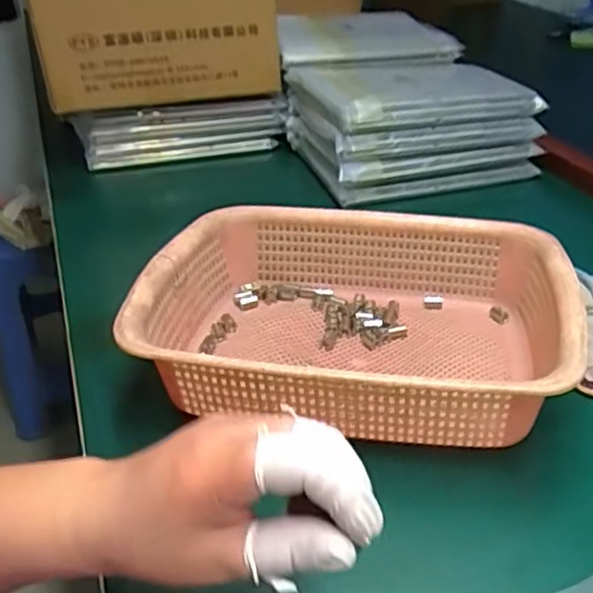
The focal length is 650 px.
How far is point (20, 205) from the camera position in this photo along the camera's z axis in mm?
1387

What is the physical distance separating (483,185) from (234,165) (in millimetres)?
337

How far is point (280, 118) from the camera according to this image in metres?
0.862

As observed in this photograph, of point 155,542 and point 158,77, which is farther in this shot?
point 158,77

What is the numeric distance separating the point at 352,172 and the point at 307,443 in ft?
1.706

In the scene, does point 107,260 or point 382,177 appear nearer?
point 382,177

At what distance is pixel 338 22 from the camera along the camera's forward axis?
33.88 inches

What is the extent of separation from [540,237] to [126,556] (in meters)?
0.377

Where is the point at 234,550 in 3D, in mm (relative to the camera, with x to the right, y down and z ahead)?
(-23, 97, 246)

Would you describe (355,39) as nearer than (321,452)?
No

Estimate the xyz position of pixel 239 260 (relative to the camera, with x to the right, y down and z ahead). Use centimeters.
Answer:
(-4.9, -3.1, 57.0)

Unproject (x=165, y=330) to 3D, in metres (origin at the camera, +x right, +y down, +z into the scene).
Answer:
(-0.090, 0.024, 0.455)

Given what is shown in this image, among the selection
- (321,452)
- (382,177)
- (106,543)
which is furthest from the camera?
(382,177)

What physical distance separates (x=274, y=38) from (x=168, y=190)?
236mm

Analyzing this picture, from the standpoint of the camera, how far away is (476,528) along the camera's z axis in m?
0.355

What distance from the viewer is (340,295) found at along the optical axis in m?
0.550

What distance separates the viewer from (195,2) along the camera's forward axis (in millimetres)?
748

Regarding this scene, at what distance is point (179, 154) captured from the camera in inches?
33.83

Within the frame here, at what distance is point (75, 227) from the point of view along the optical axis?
0.871 m

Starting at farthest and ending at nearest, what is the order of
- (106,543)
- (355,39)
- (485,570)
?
(355,39) → (485,570) → (106,543)

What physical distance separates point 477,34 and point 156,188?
1.030 m

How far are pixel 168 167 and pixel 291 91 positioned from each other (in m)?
0.188

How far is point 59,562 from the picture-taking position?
277mm
